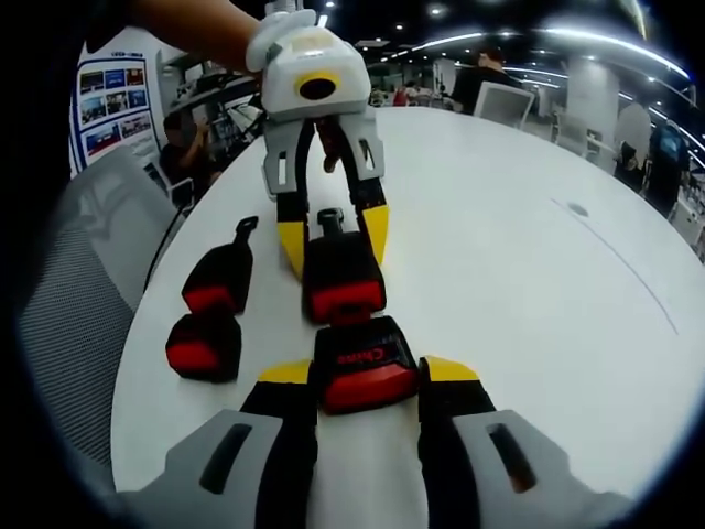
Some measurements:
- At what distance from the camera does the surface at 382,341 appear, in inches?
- 4.5 inches
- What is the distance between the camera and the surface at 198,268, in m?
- 0.159 metres
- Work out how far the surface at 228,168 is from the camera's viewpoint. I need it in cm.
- 54.2 centimetres
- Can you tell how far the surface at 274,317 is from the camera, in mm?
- 157 millimetres
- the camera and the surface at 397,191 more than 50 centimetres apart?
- No
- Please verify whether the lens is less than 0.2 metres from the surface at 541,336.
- Yes
